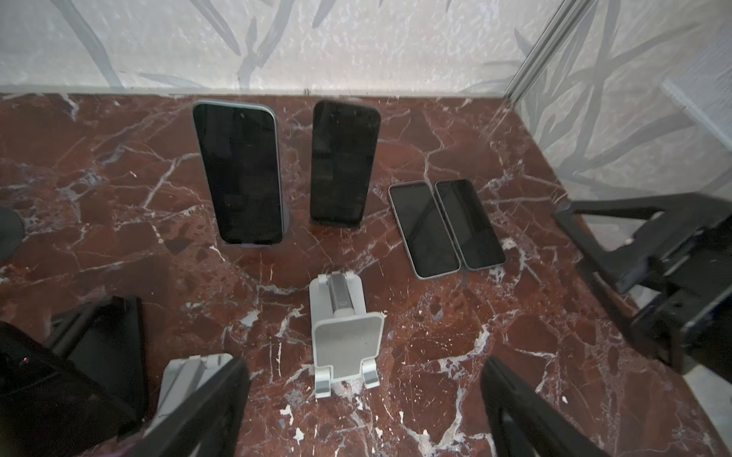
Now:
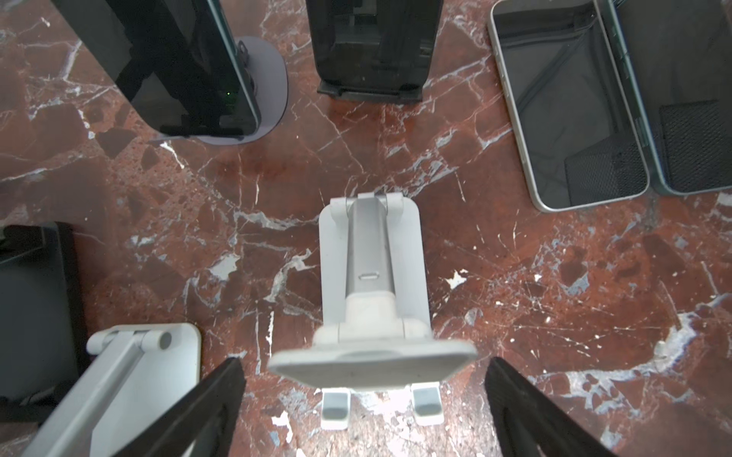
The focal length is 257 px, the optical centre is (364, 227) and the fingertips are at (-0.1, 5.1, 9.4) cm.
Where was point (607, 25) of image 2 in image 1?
[436, 198]
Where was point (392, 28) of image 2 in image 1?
[345, 189]
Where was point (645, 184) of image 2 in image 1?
[459, 265]
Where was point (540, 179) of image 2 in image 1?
[416, 264]
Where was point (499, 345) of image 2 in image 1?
[405, 349]
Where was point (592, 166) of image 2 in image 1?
[438, 257]
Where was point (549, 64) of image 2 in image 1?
[423, 211]
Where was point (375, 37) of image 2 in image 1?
[337, 193]
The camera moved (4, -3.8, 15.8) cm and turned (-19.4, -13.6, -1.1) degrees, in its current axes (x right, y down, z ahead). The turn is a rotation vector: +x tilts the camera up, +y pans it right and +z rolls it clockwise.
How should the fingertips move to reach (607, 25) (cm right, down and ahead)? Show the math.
In image 1: (436, 198)
Lens distortion: small
Without the rotation = (436, 198) rotated by (19.4, 13.6, 1.1) degrees = (523, 95)
Disparity in x = 523 - 607 = -84 px
Pixels from centre = 523 - 364 = 159 px
Depth = (focal length * move right - pixels from centre * move ahead) / disparity = (257 * 4 - 159 * 15.8) / (-84) = (1028 - 2512.2) / (-84) = -1484.2 / (-84) = 17.7 cm
Right of the camera: about 16.7 cm
Down from the camera: about -13.1 cm
From the fingertips = (right, down, depth) - fingertips = (16.7, -13.1, 17.7) - (-0.1, 5.1, 9.4) = (16.8, -18.2, 8.3) cm
Between the fingers? no
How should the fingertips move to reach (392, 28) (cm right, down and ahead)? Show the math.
In image 1: (345, 189)
Lens distortion: small, but non-square pixels can throw off triangulation
Estimated depth: about 14.0 cm
Right of the camera: about 1.5 cm
Down from the camera: about -10.2 cm
From the fingertips = (right, down, depth) - fingertips = (1.5, -10.2, 14.0) - (-0.1, 5.1, 9.4) = (1.6, -15.3, 4.6) cm
Between the fingers? no
